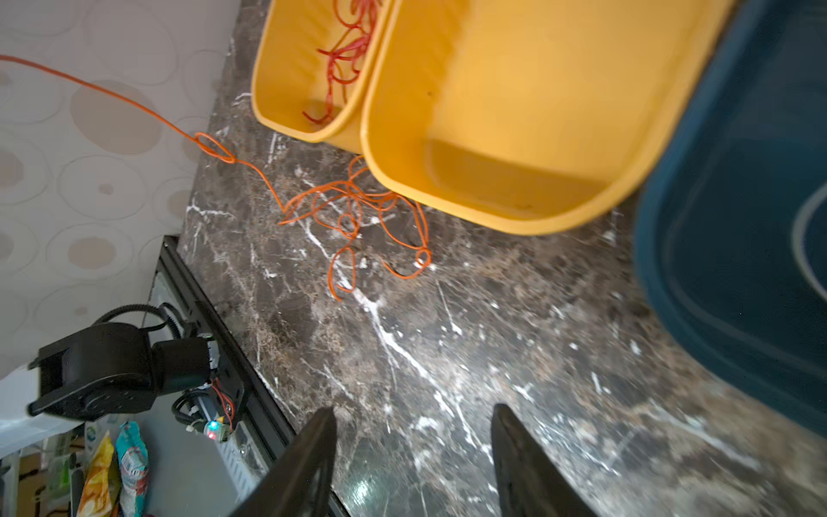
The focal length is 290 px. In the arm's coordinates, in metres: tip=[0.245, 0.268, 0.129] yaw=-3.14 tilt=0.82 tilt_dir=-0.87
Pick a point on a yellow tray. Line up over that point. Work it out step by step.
Yellow tray: at (526, 101)
Going straight down, the gripper lands at: (512, 357)
Gap right in the image ≈ 0.019 m
Gap up in the image ≈ 0.159 m
Image right, in the arm's axes = (cos(yaw), sin(yaw)) = (cos(-3.14), sin(-3.14)) = (-1.000, -0.002)
Image up, in the arm's axes = (-sin(yaw), cos(yaw)) = (0.002, -1.000)
Move = gap right · image right + gap up · image up = 0.019 · (-1.000, -0.002) + 0.159 · (0.002, -1.000) = (-0.019, -0.159) m
Target = tip + move = (0.245, 0.268) + (-0.019, -0.159) = (0.226, 0.109) m
Length of the move = √((-0.019)² + (-0.159)²) = 0.160 m
Lined up already (within 0.02 m)? 0.160 ≥ 0.02, so no
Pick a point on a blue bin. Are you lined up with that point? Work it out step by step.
Blue bin: at (730, 230)
Going straight down, the gripper lands at: (512, 357)
Gap right in the image ≈ 0.106 m
Gap up in the image ≈ 0.066 m
Image right, in the arm's axes = (cos(yaw), sin(yaw)) = (cos(-3.14), sin(-3.14)) = (-1.000, -0.002)
Image up, in the arm's axes = (-sin(yaw), cos(yaw)) = (0.002, -1.000)
Move = gap right · image right + gap up · image up = 0.106 · (-1.000, -0.002) + 0.066 · (0.002, -1.000) = (-0.106, -0.066) m
Target = tip + move = (0.245, 0.268) + (-0.106, -0.066) = (0.139, 0.202) m
Length of the move = √((-0.106)² + (-0.066)²) = 0.125 m
Lined up (within 0.02 m)? 0.125 ≥ 0.02, so no
